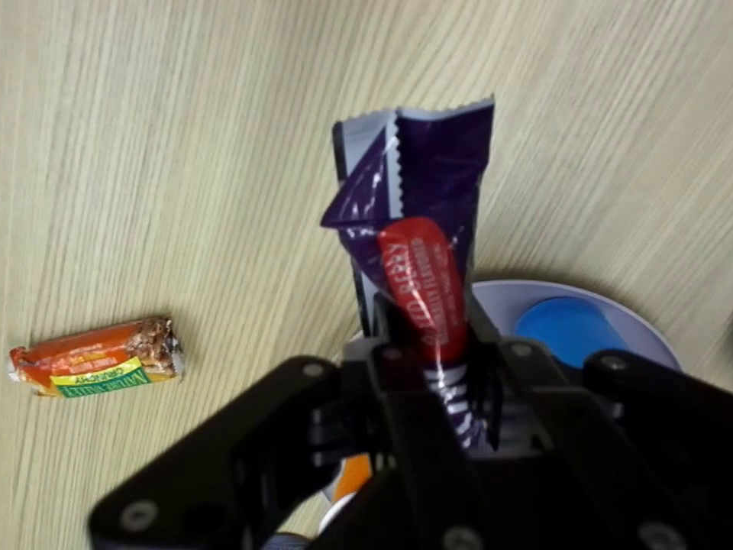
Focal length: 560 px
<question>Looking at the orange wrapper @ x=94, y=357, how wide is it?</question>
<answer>1.7 in</answer>
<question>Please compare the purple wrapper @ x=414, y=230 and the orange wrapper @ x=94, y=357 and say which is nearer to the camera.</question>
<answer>the purple wrapper</answer>
